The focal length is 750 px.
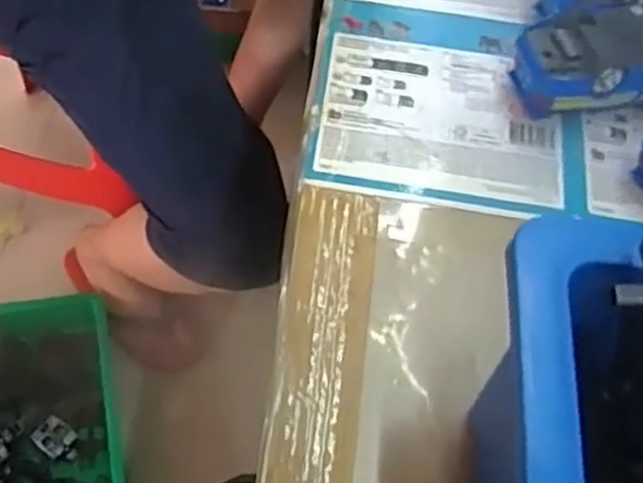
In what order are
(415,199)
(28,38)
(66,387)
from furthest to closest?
(66,387) → (28,38) → (415,199)

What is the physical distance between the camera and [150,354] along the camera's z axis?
1.090 m

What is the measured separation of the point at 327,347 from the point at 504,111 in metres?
0.184

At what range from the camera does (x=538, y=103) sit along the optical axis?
0.444m

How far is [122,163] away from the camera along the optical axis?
712 mm

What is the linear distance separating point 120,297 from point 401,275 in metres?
0.790

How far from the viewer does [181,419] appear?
1.057 metres

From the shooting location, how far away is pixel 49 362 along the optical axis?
3.396 feet

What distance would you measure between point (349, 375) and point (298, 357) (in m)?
0.025

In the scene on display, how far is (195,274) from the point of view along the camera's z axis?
0.728 meters

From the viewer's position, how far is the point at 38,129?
1327 mm

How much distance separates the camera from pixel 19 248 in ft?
3.896

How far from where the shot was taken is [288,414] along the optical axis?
331mm

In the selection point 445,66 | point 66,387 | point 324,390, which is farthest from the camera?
point 66,387

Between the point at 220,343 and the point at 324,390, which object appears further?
the point at 220,343

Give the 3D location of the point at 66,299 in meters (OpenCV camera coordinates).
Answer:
(-0.373, 0.085, 1.054)

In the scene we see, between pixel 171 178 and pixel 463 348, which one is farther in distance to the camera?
pixel 171 178

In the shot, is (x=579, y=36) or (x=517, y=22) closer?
(x=579, y=36)

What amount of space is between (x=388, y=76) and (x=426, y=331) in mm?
165

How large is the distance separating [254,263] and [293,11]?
1.614 feet

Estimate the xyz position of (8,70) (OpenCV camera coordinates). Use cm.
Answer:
(-56.9, -31.0, 131.6)

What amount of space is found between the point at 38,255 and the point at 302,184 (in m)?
0.913

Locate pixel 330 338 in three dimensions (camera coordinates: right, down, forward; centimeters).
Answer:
(0.3, 4.6, 35.7)
